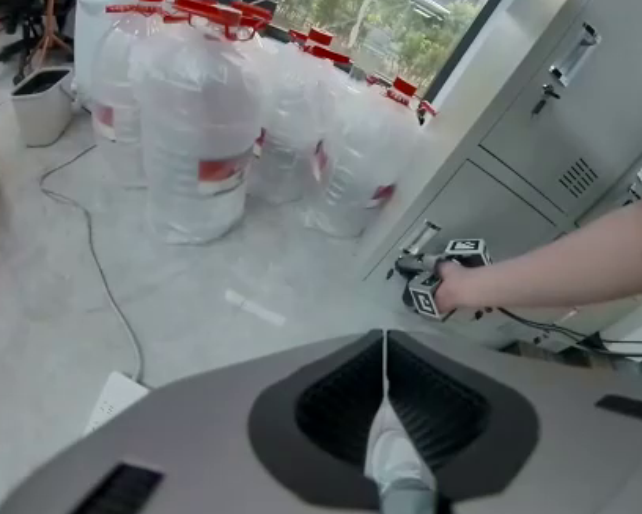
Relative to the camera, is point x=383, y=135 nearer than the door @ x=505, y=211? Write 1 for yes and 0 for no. 0
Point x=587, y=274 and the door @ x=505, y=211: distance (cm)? 24.7 centimetres
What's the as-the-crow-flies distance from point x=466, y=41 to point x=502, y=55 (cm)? 56.7 centimetres
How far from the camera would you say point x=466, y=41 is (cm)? 55.2 centimetres
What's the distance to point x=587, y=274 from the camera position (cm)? 16.1 centimetres
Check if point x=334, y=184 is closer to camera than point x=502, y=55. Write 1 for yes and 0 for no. 0
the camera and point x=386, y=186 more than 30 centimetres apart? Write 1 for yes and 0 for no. 1
